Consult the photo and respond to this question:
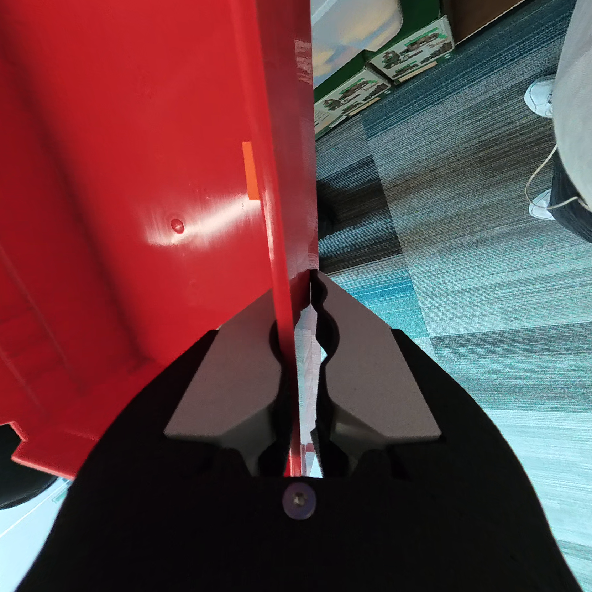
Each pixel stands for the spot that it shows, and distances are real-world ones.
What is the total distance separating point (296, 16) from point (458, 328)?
1.50 meters

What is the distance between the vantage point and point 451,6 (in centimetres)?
85.3

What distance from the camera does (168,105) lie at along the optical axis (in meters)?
0.16

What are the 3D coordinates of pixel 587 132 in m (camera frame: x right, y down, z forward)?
(0.229, -0.127, 0.215)

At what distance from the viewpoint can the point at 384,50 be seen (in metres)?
0.72

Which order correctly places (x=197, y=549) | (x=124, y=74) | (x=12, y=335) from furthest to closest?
1. (x=12, y=335)
2. (x=124, y=74)
3. (x=197, y=549)

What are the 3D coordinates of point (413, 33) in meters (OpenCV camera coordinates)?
(0.282, -0.620, 0.680)

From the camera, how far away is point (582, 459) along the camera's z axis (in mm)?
1283

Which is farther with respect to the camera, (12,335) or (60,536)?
(12,335)

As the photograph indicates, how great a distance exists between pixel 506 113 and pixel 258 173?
1.29 m

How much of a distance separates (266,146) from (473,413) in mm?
80

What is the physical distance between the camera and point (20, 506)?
3.38 metres

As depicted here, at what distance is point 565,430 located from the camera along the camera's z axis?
1.27 metres

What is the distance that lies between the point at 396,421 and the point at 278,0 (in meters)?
0.10

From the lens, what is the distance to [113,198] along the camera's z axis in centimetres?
20.6

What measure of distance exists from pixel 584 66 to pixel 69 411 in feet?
1.60

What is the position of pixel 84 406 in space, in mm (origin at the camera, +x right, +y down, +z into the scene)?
(-173, 92, 243)

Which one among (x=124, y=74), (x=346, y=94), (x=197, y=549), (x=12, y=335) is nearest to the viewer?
(x=197, y=549)

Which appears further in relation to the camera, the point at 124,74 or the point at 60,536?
the point at 124,74

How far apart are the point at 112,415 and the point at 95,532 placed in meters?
0.22

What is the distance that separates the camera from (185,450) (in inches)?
2.46

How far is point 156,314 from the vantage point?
0.821 feet
